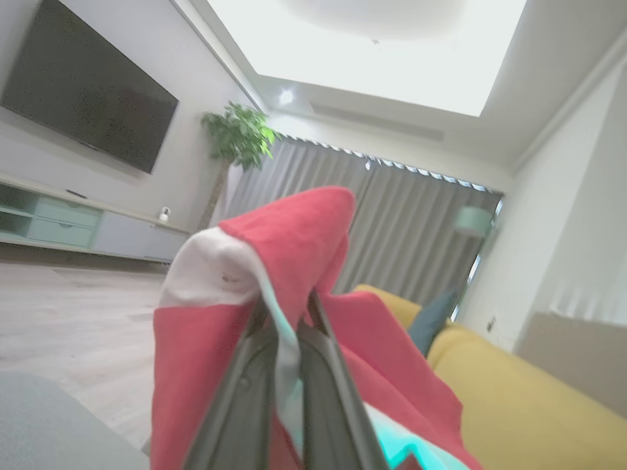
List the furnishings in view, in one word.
Television, plant, curtains, lamp, sofa, pillow, cabinet

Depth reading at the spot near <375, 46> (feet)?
8.1 ft.

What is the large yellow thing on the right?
A sofa

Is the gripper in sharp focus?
No, the gripper close to the camera looks blurry.

